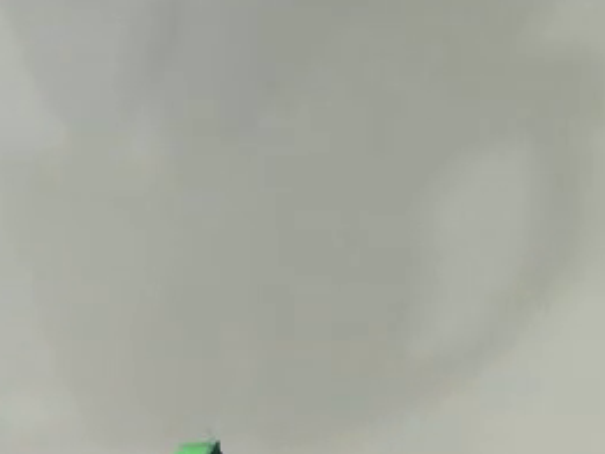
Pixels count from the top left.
1. What distance separates the surface at (130, 191) from the camera?
About 0.322m from the camera.
2. Need depth of the surface at (117, 68) from the camera.
The surface at (117, 68) sits about 0.303m away.
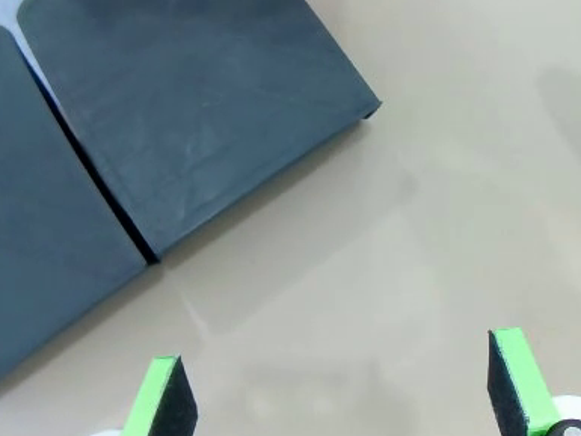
3. What distance separates the surface at (92, 204) from the camera?
About 0.398m from the camera.
4. Need depth of the surface at (18, 316) from the camera.
The surface at (18, 316) sits about 0.386m away.
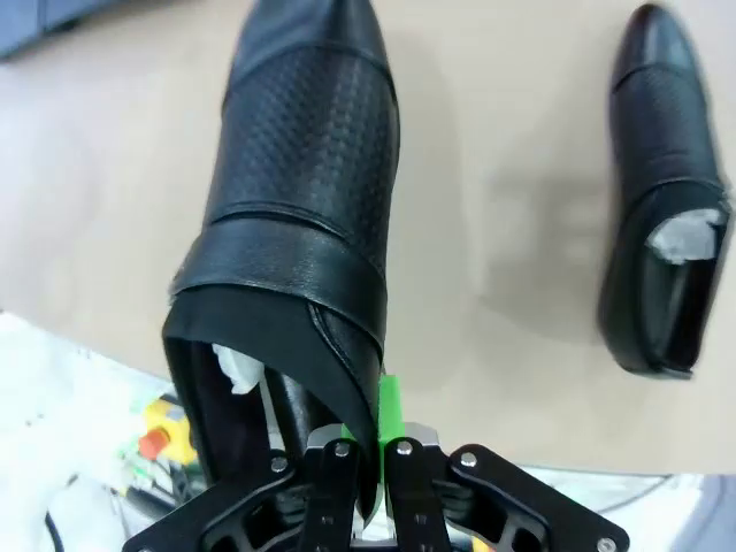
5. What distance separates the surface at (657, 276) from the camera?
About 0.204m from the camera.
6. Need depth of the surface at (328, 253) from the camera.
The surface at (328, 253) sits about 0.108m away.
